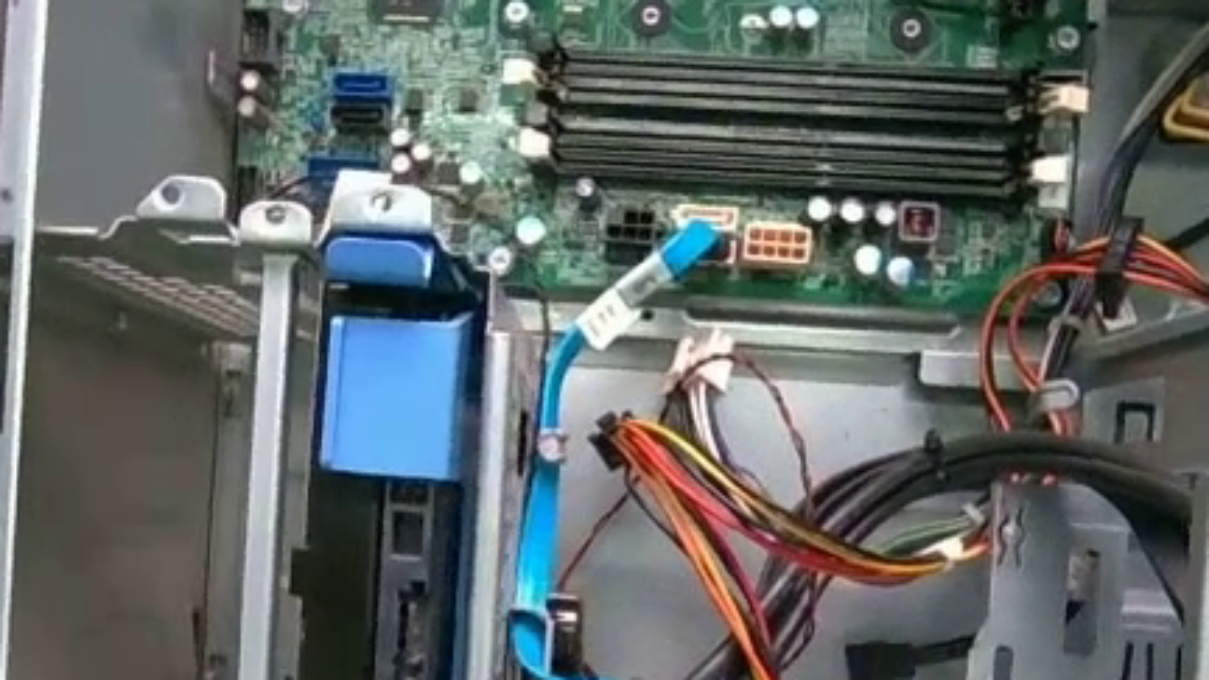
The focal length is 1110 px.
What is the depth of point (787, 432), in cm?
33.0
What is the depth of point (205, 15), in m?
0.305
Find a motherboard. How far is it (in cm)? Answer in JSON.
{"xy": [605, 32], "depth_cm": 32.2}
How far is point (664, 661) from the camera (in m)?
0.337
